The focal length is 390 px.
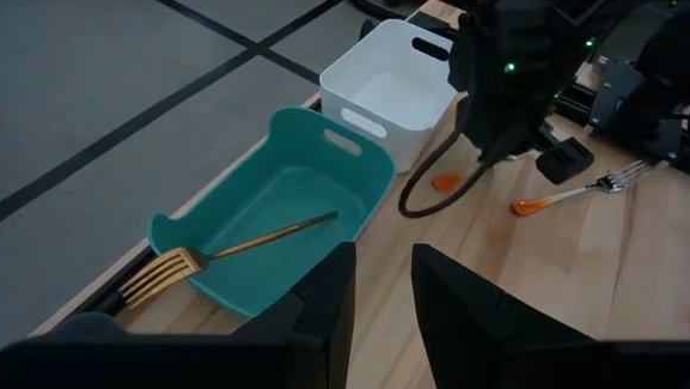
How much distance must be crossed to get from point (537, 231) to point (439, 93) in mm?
235

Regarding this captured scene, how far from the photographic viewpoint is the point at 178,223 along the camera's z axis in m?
0.336

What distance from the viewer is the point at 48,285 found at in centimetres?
115.3

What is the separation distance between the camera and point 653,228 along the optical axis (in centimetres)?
46.2

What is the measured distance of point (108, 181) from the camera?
139.7 cm

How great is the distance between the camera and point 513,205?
0.456 m

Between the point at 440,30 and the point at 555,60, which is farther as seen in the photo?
the point at 440,30

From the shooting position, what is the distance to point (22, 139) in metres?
1.470

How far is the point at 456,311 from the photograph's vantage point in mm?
73

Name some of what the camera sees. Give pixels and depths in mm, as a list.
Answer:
- gold fork (229, 250): 335 mm

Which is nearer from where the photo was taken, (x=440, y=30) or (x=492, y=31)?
(x=492, y=31)

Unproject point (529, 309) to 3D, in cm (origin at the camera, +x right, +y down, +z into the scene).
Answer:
(3.3, 2.0, 6.7)

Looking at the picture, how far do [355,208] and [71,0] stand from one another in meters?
2.414

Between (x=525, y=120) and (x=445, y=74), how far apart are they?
0.685 ft

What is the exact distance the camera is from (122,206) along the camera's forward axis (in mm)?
1342

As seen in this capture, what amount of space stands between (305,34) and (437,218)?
6.395 ft

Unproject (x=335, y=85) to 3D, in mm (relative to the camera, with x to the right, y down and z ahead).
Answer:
(-11, -133, 474)

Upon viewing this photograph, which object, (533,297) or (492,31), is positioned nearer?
(492,31)
